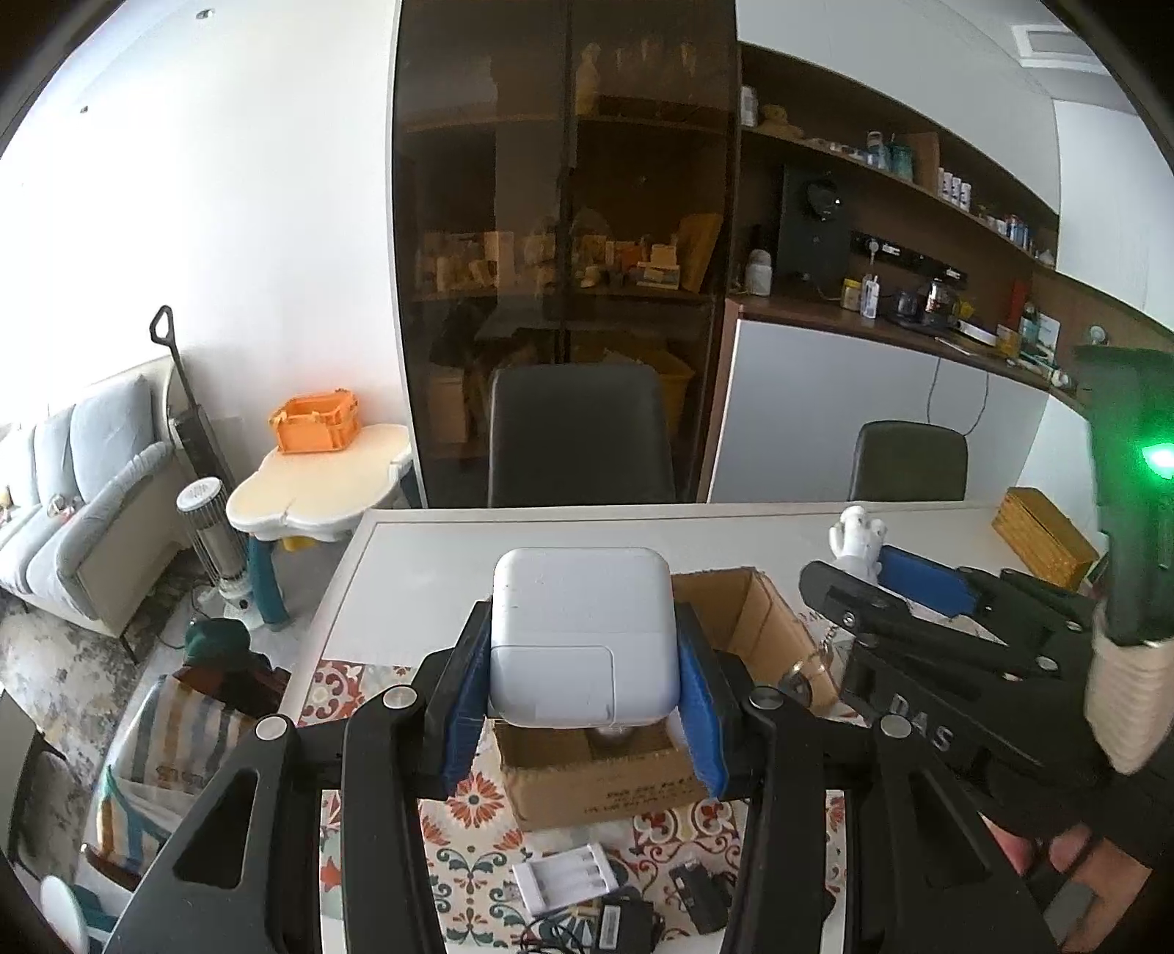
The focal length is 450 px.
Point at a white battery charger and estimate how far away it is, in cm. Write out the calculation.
Position in the image: (585, 624)
Edges: (491, 638), (676, 638)
Size in the image = 676 - 491 = 185 px
Real size ≈ 4.3 cm
Distance = focal length * real size / size in the image = 450 * 4.3 / 185 = 10.5 cm
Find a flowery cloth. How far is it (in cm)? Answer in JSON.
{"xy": [475, 842], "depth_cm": 29.3}
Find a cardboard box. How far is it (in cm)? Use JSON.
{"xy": [564, 776], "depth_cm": 22.8}
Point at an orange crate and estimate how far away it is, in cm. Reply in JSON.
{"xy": [312, 422], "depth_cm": 127.4}
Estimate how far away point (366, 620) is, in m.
0.495
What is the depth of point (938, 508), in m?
0.723
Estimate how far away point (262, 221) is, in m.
1.061
